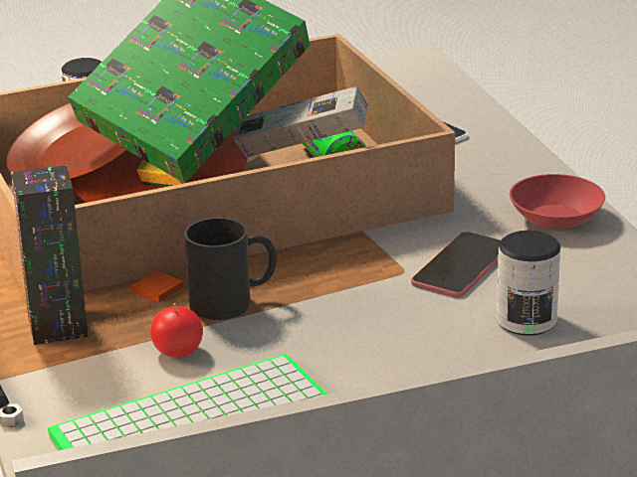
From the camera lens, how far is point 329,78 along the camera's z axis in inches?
104.74

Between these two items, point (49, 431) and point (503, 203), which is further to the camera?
point (503, 203)

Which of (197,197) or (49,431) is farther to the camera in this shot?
(197,197)

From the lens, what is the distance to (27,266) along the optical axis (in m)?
2.04

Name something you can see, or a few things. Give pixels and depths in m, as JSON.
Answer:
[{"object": "mug", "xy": [222, 267], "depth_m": 2.096}, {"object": "tile", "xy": [157, 286], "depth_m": 2.188}]

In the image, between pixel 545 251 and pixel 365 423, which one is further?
pixel 545 251

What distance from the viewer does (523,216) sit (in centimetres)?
235.7

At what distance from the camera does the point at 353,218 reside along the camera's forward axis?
7.588 feet

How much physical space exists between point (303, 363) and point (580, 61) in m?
2.66

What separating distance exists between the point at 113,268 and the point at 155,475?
1.837 feet

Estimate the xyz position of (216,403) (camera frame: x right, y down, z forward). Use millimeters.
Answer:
(-115, 187, 1939)

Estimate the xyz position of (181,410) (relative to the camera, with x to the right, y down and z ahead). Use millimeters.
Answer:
(-154, 194, 1931)

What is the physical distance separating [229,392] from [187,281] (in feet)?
0.75

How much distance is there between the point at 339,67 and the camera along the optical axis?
8.671 feet

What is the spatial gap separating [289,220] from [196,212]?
133mm

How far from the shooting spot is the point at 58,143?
2.44 m

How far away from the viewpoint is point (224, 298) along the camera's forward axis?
2.12 m

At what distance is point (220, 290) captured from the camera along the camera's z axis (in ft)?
6.92
